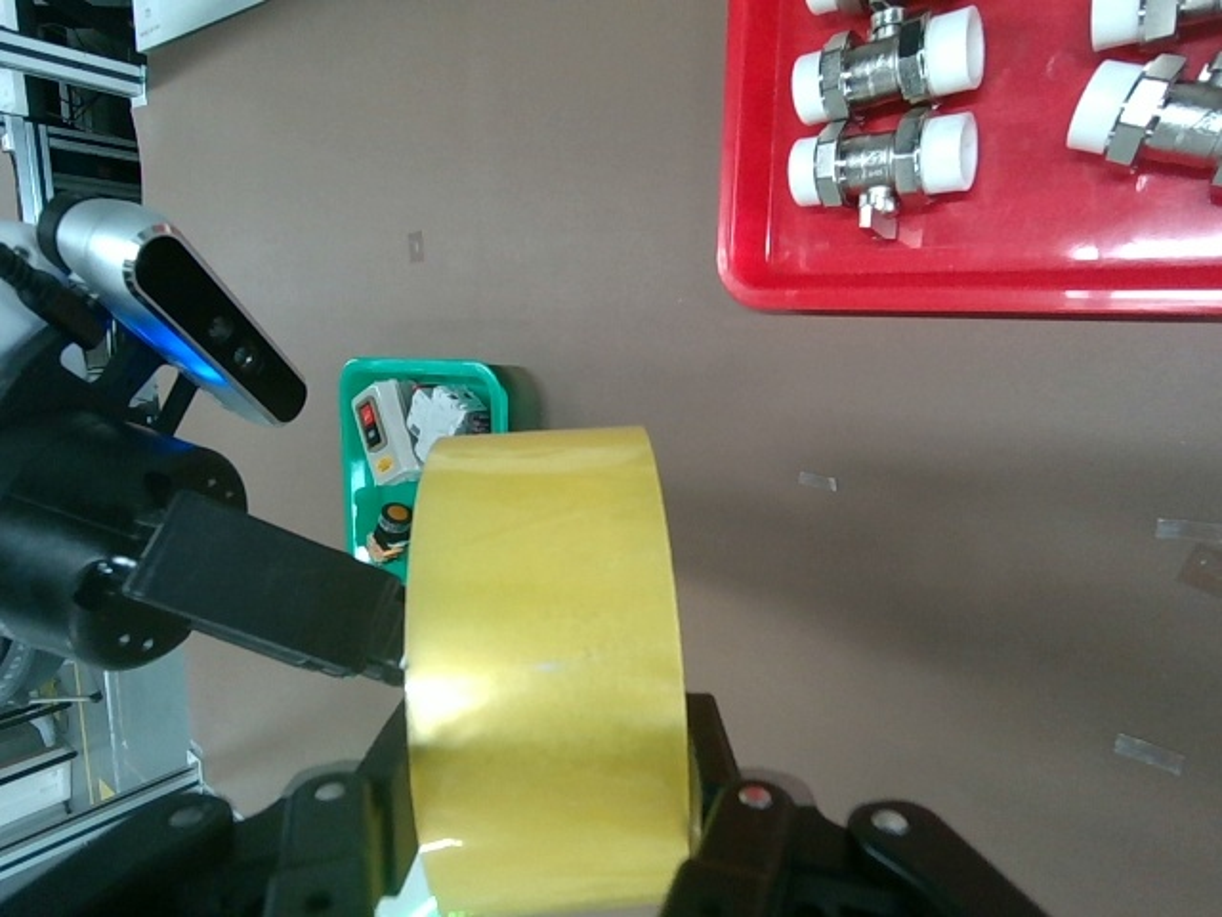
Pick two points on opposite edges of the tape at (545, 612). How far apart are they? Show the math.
True size ≈ 5.1 cm
Edge pixels: (405, 686), (682, 658)
Apparent size = √((682 − 405)² + (686 − 658)²) = 278 px
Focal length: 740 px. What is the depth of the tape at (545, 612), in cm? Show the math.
Depth = focal length × true size ÷ apparent size = 740 × 5.1 ÷ 278 = 13.6 cm
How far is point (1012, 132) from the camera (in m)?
0.413
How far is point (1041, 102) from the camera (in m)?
0.403
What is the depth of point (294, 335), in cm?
92.2
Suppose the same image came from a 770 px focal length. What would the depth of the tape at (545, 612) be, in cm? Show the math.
Depth = focal length × true size ÷ apparent size = 770 × 5.1 ÷ 278 = 14.1 cm
